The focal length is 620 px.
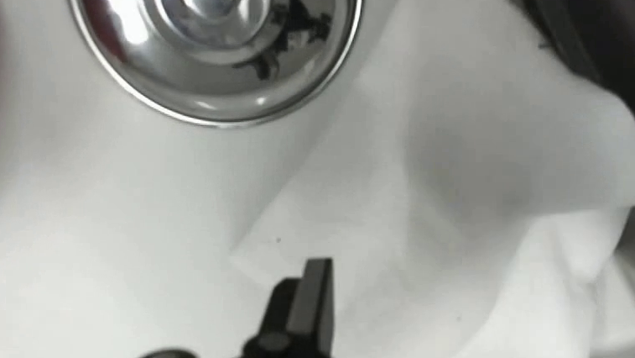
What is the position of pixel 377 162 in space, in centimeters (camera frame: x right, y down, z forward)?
(2.2, -0.6, 22.6)

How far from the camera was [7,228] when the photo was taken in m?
0.237

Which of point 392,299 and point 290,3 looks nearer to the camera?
point 290,3

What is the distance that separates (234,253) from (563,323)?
0.432ft

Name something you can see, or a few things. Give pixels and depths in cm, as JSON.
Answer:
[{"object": "white towel", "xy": [483, 151], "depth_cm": 21.4}]

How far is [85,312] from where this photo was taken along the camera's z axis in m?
0.250

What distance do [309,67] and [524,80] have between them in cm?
7.3

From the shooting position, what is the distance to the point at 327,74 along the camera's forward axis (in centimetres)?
21.9

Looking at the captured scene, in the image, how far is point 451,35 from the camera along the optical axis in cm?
20.4

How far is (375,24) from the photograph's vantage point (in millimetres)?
216

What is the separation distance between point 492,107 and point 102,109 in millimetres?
134

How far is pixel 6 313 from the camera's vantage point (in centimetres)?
25.0

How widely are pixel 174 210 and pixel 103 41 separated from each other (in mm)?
64

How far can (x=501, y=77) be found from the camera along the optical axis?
204mm

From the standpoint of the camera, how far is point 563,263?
22.5 centimetres

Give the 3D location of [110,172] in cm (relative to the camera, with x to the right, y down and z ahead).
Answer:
(-7.4, -0.2, 23.1)

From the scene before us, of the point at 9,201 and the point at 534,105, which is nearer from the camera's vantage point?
the point at 534,105
